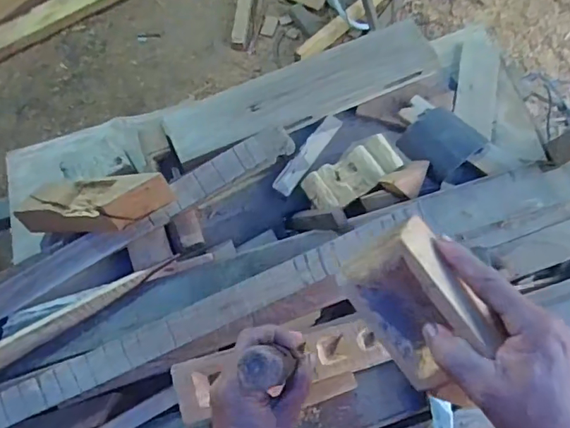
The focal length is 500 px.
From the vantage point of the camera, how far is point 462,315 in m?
0.324

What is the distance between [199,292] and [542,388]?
0.483 metres

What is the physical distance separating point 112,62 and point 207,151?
1216 millimetres

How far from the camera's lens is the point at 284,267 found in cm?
64.1

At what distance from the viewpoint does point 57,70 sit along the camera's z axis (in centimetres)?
180.1

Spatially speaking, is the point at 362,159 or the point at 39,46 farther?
the point at 39,46

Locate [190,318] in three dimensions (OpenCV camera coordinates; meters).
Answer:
(-0.118, 0.131, 0.625)

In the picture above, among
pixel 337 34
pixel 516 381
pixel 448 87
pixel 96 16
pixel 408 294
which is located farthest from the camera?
pixel 96 16

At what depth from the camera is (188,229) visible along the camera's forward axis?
752mm

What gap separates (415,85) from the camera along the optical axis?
85.6 cm

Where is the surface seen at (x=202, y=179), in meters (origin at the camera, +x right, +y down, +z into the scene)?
(-0.121, -0.050, 0.733)

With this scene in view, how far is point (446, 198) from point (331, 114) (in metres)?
0.234

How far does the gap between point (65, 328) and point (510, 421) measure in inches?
21.51

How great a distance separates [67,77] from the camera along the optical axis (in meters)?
1.776

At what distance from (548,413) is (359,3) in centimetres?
168.0

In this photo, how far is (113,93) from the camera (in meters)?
1.703

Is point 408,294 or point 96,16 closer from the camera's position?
point 408,294

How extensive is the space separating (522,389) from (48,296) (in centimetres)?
62.0

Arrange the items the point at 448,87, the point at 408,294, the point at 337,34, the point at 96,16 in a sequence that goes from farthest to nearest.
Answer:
the point at 96,16, the point at 337,34, the point at 448,87, the point at 408,294

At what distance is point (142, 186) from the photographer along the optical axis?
657mm

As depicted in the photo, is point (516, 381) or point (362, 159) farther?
point (362, 159)

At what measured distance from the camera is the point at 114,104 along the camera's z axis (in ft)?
5.468

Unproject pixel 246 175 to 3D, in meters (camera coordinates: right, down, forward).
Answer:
(-0.058, -0.058, 0.752)
